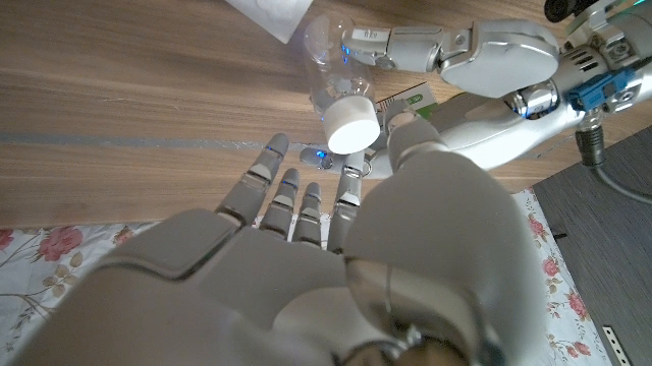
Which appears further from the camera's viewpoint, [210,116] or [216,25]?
[210,116]

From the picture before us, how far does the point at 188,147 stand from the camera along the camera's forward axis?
0.324 m

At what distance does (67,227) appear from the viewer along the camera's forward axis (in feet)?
1.443

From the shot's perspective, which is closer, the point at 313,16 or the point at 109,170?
the point at 313,16

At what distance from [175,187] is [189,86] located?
215 millimetres

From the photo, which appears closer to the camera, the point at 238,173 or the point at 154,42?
the point at 154,42

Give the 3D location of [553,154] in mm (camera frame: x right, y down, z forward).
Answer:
(573, -87, 580)

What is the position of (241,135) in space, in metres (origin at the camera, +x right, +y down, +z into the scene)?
(-0.127, -0.073, 0.325)

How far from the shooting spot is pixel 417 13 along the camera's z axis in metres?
0.230

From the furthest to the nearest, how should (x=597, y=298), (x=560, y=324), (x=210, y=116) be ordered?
(x=597, y=298)
(x=560, y=324)
(x=210, y=116)

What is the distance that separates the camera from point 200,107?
0.272 m

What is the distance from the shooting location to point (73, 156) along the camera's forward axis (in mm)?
297

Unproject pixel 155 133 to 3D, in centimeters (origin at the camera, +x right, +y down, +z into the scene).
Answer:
(-22.7, -6.8, 29.3)

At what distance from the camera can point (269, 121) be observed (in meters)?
0.312

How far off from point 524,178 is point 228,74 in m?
0.828

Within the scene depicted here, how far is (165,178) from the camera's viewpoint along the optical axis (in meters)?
0.371

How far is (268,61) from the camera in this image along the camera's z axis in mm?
242

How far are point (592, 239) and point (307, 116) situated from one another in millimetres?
1772

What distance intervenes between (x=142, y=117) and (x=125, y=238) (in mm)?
332

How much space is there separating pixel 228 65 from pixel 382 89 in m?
0.189

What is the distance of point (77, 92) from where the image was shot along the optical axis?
231 millimetres

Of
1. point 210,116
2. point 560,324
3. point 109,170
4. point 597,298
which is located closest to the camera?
point 210,116

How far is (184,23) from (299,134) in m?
0.177
